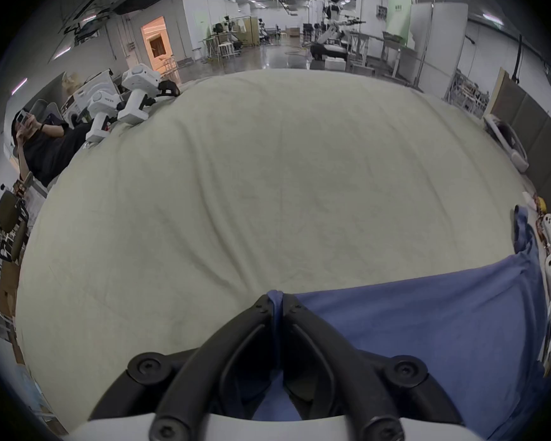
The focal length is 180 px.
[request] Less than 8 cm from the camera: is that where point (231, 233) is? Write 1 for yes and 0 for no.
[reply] 0
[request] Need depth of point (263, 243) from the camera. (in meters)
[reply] Somewhere near 0.16 m.
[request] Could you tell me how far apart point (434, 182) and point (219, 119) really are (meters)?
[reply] 0.37 m or so.
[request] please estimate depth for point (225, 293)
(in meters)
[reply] Looks like 0.13 m.
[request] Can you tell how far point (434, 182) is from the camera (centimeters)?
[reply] Estimated at 19 cm.
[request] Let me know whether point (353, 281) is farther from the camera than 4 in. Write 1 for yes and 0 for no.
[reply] 1
